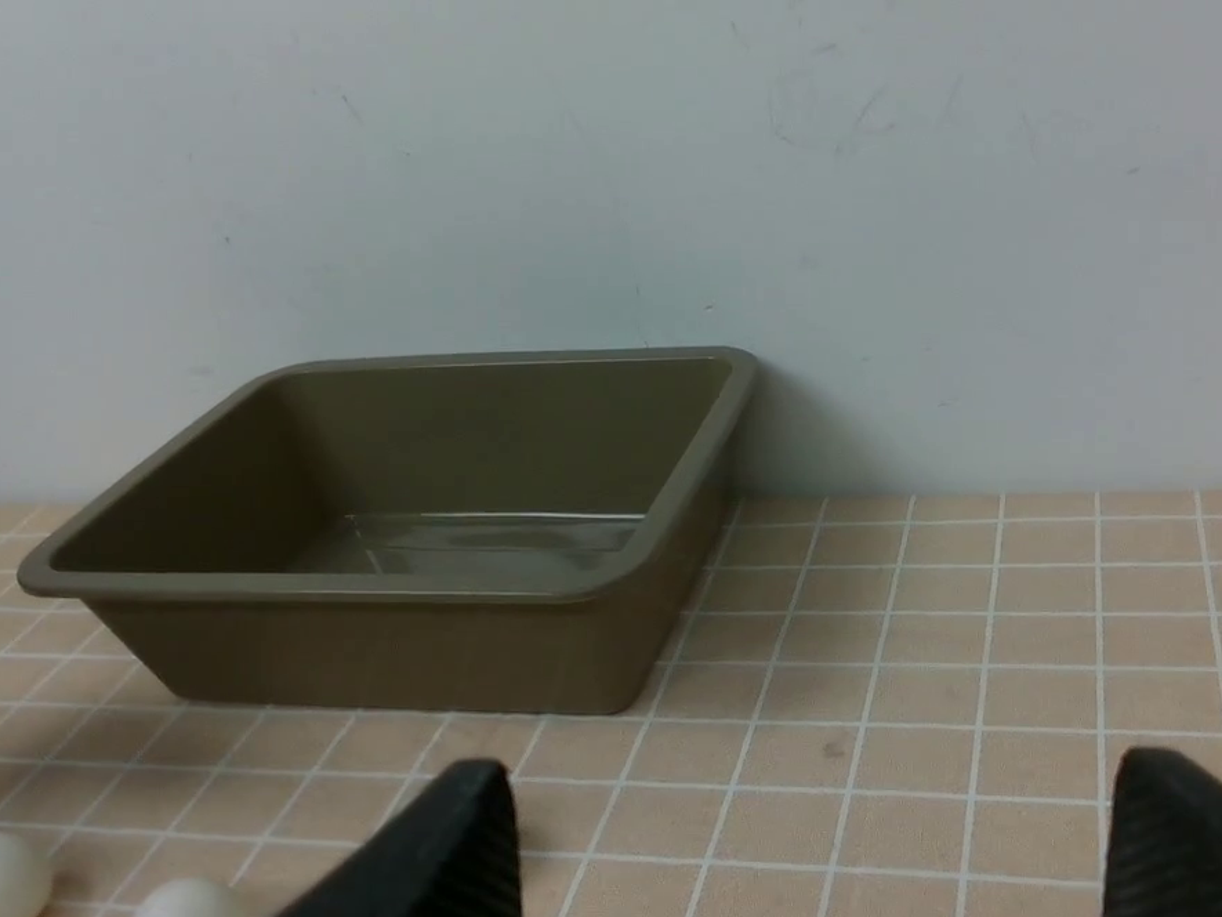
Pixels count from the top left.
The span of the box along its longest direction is 32.5 cm.
